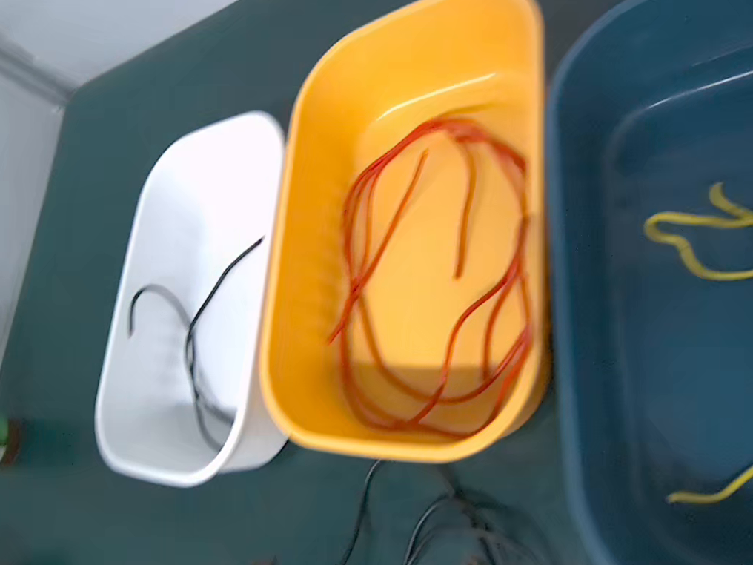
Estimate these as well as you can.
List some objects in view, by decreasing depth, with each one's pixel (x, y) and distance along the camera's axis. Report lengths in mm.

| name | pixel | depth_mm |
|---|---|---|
| white plastic bin | [213, 193] | 453 |
| red cable | [360, 265] | 350 |

